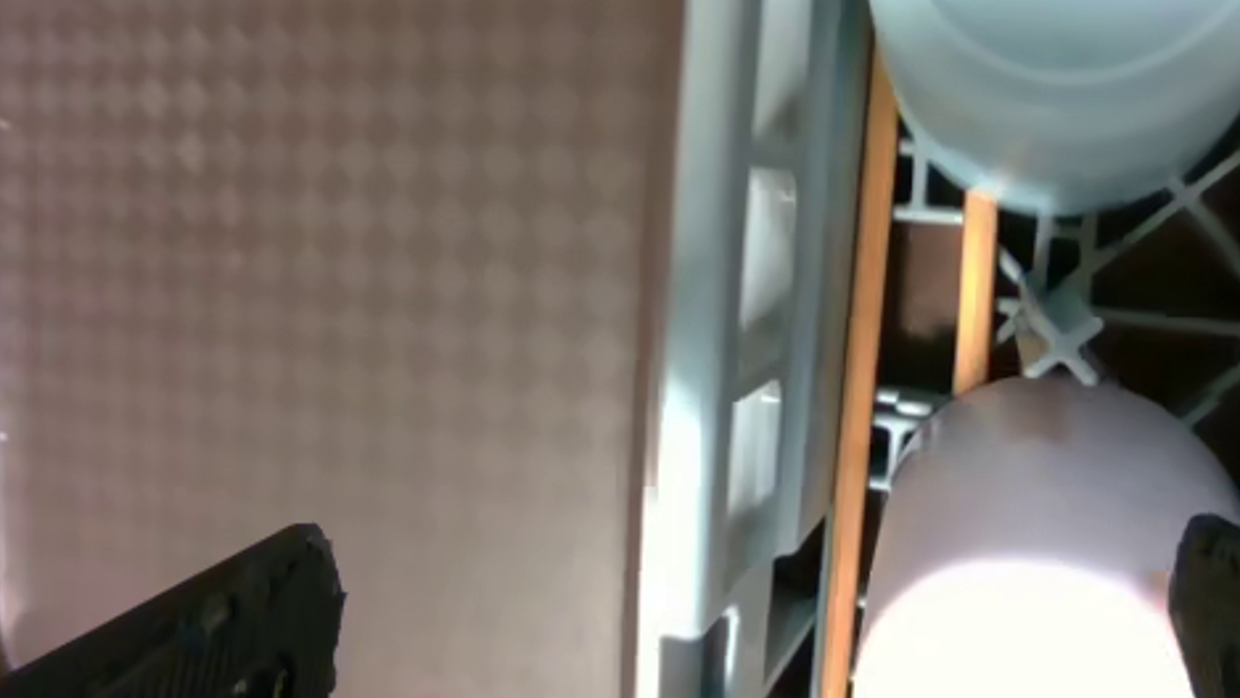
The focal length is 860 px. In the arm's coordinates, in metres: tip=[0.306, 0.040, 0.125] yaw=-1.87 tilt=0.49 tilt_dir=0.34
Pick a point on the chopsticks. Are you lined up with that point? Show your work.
Chopsticks: at (863, 339)
Going straight down, the gripper lands at: (883, 406)
Error right in the image ≈ -0.005 m
Error up in the image ≈ 0.016 m
Image right, in the arm's axes = (cos(yaw), sin(yaw)) = (cos(-1.87), sin(-1.87)) = (-0.295, -0.956)
Image up, in the arm's axes = (-sin(yaw), cos(yaw)) = (0.956, -0.295)
Move = error right * image right + error up * image up = -0.005 * (-0.295, -0.956) + 0.016 * (0.956, -0.295) = (0.017, 0.000) m
Target = tip + move = (0.306, 0.040) + (0.017, 0.000) = (0.323, 0.040) m
Distance to move = sqrt(0.017^2 + 0.000^2) = 0.017 m
Lined up (within 0.02 m)? 0.017 < 0.02, so yes
